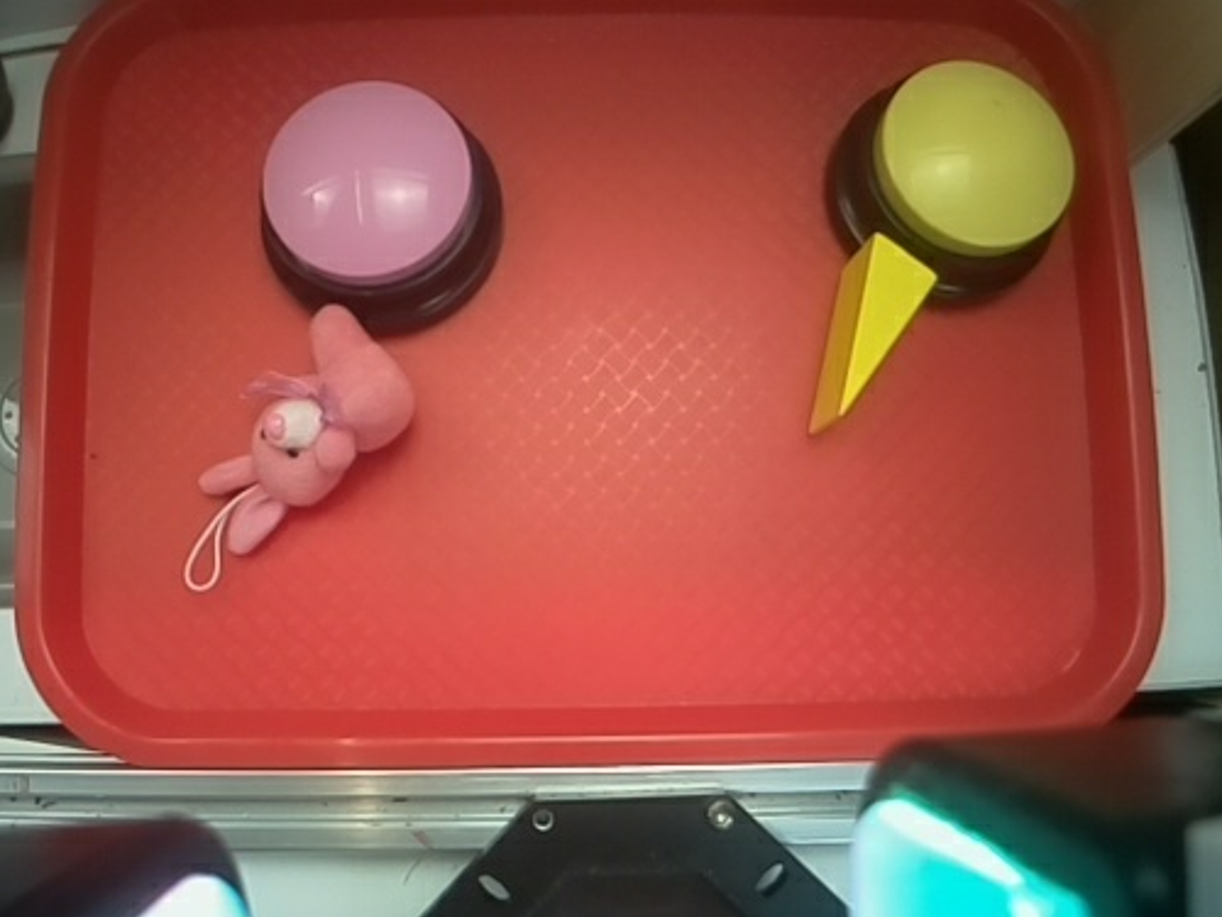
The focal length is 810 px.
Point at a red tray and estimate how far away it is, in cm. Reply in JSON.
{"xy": [626, 597], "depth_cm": 29.5}
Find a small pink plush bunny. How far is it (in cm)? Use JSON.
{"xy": [311, 434], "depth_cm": 27.5}
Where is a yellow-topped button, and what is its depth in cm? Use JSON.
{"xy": [966, 162], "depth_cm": 26.7}
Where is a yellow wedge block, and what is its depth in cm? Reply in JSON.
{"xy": [871, 333], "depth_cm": 27.2}
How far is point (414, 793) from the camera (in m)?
0.289
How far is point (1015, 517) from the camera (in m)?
0.298
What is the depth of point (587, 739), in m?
0.283
